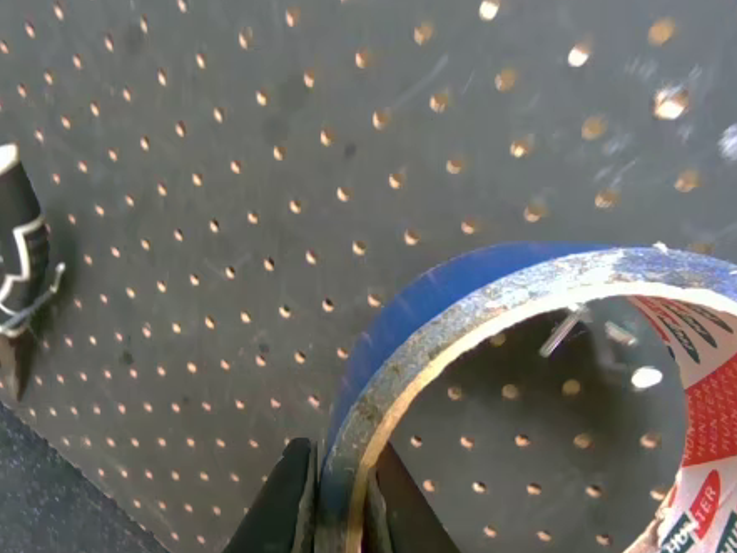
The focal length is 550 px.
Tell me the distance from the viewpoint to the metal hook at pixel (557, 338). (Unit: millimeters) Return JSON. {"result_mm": 159}
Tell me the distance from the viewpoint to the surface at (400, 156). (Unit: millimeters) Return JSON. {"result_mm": 163}
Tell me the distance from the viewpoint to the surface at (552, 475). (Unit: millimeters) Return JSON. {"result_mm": 181}
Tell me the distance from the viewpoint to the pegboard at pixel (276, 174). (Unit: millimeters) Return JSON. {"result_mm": 181}
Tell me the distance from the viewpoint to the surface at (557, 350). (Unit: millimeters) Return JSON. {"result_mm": 165}
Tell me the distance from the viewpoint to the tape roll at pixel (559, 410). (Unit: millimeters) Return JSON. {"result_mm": 171}
